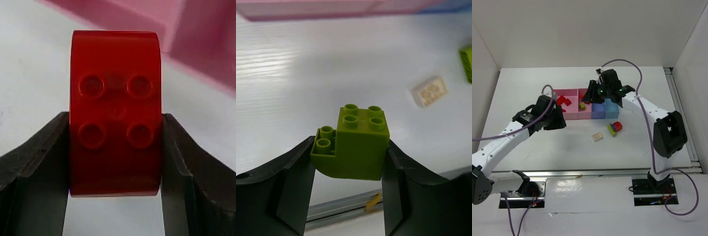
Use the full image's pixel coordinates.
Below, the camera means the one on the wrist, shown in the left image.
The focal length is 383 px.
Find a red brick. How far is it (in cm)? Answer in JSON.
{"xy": [115, 91], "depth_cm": 13.2}
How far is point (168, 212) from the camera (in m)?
0.10
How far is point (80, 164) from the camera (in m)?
0.13
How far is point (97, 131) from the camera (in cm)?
12.9
